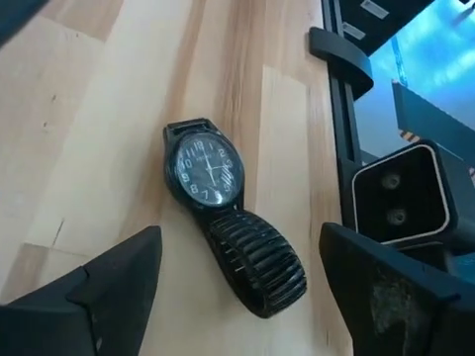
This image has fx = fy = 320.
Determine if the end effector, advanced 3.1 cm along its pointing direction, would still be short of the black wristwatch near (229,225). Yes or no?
no
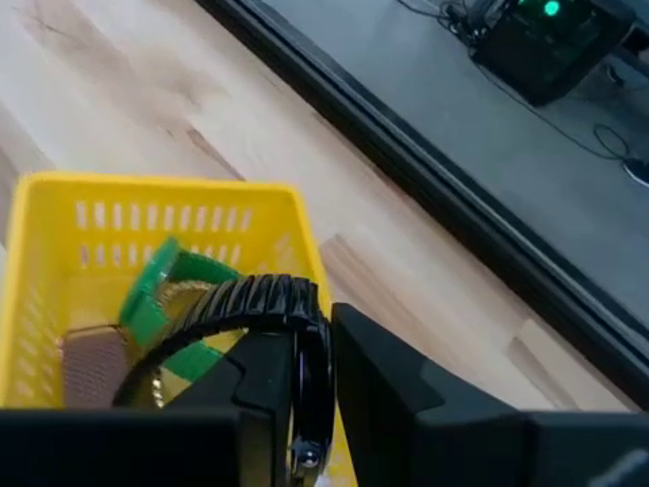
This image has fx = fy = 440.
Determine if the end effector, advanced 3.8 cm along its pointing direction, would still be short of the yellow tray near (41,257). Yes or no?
yes
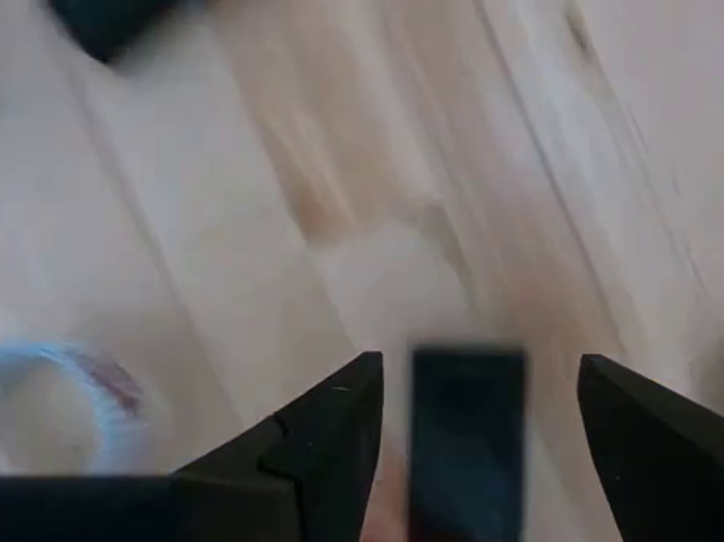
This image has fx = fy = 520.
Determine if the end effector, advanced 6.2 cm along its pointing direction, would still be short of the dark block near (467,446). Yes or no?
no
